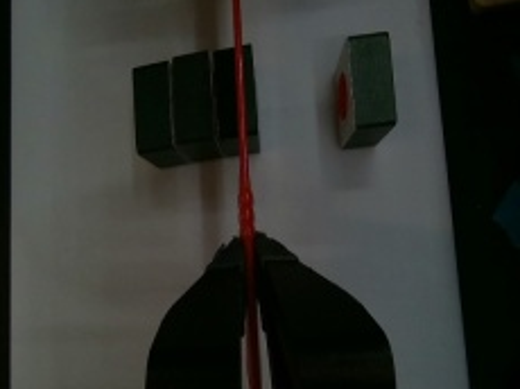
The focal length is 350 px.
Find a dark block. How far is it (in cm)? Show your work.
Location: (154, 143)
Endpoints: (136, 119), (170, 113)
Span in pixels = sqrt((170 - 136)**2 + (119 - 113)**2) = 35 px
Physical span ~ 1.7 cm
Distance = focal length * physical span / span in pixels = 350 * 1.7 / 35 = 17.0 cm
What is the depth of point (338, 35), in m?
0.198
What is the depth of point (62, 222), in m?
0.207
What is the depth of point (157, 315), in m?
0.197
